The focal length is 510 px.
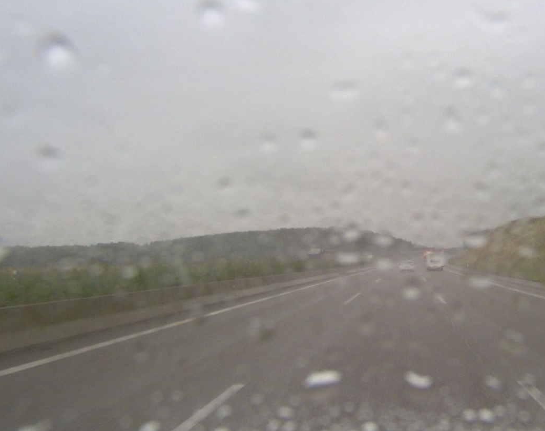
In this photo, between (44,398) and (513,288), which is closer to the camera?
(44,398)

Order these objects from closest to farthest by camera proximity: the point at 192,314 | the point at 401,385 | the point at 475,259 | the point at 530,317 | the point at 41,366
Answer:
1. the point at 401,385
2. the point at 41,366
3. the point at 530,317
4. the point at 192,314
5. the point at 475,259

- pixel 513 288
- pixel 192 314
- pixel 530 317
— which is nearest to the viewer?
pixel 530 317

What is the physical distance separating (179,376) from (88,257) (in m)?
7.89

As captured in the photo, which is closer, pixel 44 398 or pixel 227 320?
pixel 44 398

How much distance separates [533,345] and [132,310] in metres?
10.3

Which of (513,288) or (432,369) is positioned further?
(513,288)

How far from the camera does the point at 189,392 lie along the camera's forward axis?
6.21 meters

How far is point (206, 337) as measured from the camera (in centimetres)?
1064

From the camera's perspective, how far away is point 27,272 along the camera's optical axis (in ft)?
40.3

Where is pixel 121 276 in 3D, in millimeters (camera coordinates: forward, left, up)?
(15850, 4044, -1762)

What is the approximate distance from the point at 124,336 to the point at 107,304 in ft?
6.30

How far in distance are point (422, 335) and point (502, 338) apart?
1.59 m

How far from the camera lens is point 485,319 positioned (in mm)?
11459

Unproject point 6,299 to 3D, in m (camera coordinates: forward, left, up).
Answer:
(11.71, 5.10, -1.73)

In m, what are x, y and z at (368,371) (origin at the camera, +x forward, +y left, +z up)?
(6.64, -1.31, -2.07)

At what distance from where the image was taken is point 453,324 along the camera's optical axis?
11119 mm

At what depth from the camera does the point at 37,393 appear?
678 centimetres

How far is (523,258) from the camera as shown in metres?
50.5

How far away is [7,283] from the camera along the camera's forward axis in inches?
463

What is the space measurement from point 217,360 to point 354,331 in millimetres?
3642

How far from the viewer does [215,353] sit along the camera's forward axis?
8.89 m

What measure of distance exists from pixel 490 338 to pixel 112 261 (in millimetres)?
10402
